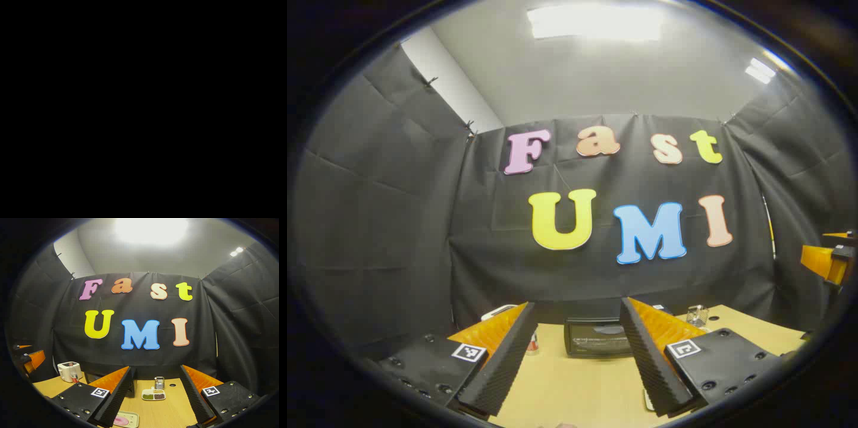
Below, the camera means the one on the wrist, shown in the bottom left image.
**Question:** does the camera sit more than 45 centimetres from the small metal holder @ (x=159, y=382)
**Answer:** yes

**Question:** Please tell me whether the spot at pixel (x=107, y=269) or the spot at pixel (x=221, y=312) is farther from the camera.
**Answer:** the spot at pixel (x=107, y=269)

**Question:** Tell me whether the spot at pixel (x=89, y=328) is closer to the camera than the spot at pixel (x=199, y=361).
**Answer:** no

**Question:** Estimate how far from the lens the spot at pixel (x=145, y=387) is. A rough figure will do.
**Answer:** 62 centimetres

